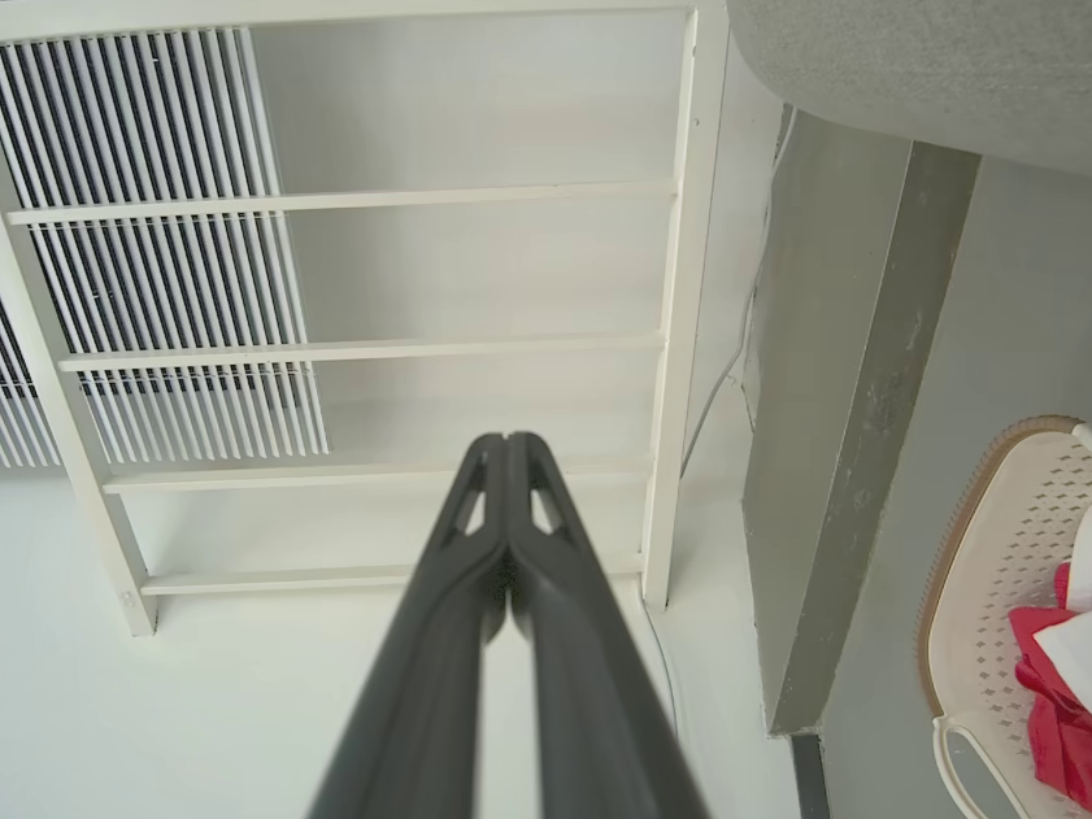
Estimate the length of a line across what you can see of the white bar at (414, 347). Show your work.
Physical span ≈ 82.8 cm
Opposite edges: (60, 362), (662, 338)
Apparent span = sqrt((662 - 60)^2 + (362 - 338)^2) = 602 px
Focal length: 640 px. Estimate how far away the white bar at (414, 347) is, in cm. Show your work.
Distance = focal length * physical span / apparent span = 640 * 82.8 / 602 = 88.0 cm
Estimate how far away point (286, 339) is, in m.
0.91
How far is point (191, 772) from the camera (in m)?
1.00
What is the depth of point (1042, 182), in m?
0.54
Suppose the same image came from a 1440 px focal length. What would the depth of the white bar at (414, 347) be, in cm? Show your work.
Distance = focal length * physical span / apparent span = 1440 * 82.8 / 602 = 198.1 cm
